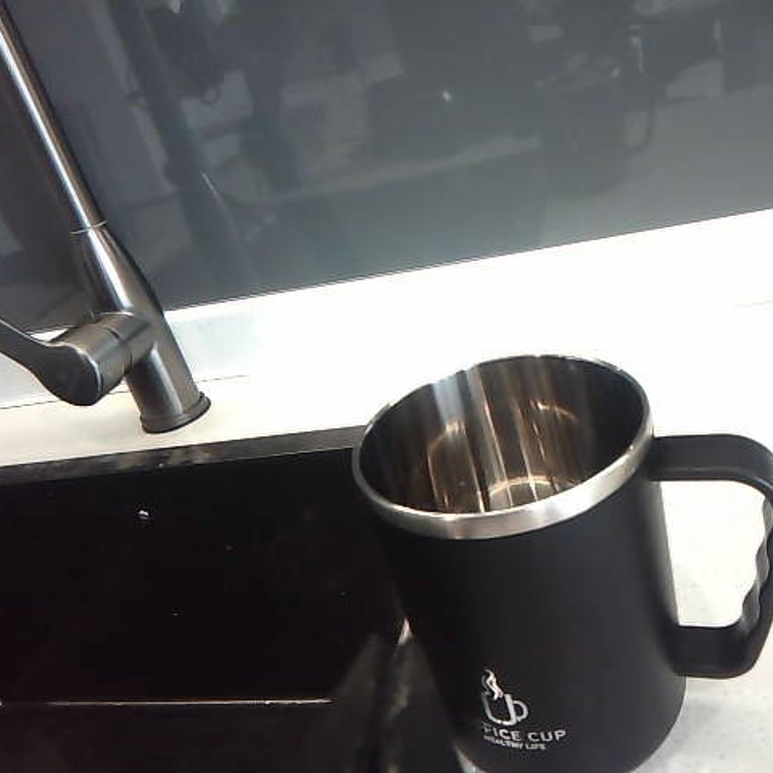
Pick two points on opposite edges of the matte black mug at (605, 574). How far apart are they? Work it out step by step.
Actual size ≈ 12.1 cm
Edges: (524, 356), (665, 735)
Apparent size = √((665 − 524)² + (735 − 356)²) = 404 px
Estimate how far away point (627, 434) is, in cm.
20.3
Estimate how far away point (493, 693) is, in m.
0.198
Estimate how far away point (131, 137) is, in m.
0.501
